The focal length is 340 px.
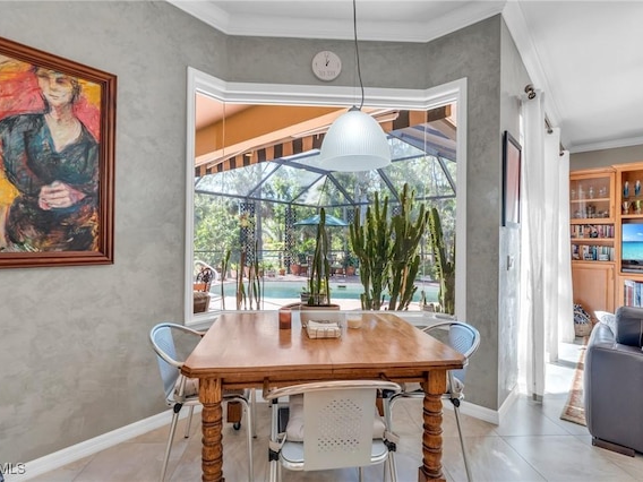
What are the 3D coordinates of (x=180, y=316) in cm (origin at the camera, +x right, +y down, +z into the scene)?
(-103, 55, 246)

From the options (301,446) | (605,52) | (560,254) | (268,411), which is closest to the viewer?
(301,446)

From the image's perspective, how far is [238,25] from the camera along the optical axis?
8.83 ft

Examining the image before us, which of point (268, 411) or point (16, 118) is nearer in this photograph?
point (16, 118)

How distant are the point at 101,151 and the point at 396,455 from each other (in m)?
2.55

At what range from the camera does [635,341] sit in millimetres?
2140

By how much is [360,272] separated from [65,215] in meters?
2.19

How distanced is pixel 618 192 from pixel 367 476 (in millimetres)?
5291

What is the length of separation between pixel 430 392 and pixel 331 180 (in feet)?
6.61

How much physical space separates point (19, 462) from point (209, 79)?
105 inches

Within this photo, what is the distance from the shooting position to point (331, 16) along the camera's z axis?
8.80 ft

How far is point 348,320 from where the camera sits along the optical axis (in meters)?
2.02

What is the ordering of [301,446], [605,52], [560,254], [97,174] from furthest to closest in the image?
[560,254] > [605,52] > [97,174] > [301,446]

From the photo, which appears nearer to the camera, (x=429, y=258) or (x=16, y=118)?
(x=16, y=118)

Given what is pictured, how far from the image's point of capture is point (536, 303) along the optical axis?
297 cm

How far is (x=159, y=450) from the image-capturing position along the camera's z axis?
2048 millimetres

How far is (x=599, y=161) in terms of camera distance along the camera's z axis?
209 inches

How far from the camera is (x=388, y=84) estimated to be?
286 centimetres

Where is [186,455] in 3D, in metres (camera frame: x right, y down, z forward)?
(-0.81, 1.28, 2.01)

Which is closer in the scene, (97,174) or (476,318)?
(97,174)

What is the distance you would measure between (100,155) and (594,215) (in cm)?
618

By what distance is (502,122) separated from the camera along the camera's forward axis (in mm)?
2567

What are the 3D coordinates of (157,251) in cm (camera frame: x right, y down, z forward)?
(-113, 8, 233)
